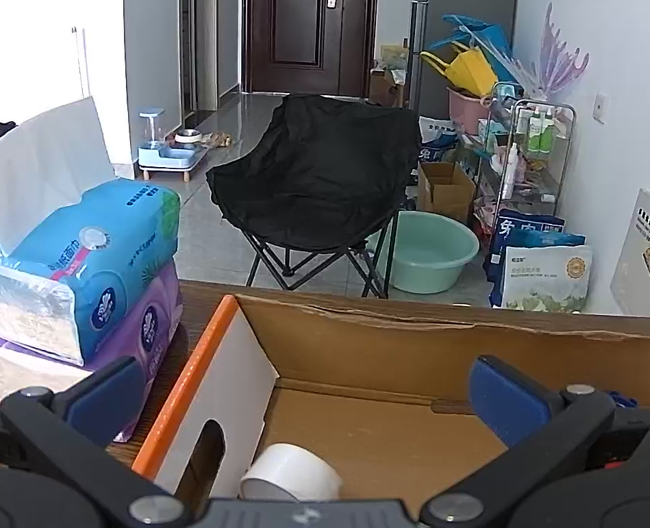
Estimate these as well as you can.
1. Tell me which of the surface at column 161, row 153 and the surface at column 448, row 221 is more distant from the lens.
The surface at column 161, row 153
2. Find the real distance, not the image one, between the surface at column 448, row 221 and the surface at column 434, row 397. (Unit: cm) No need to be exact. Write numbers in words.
One hundred sixty-one centimetres
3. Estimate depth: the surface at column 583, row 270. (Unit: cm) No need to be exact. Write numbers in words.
One hundred forty-six centimetres
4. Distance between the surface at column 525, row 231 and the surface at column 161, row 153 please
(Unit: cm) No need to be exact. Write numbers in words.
One hundred eighty-four centimetres
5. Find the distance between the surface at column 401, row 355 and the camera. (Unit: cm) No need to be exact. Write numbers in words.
Thirty-one centimetres
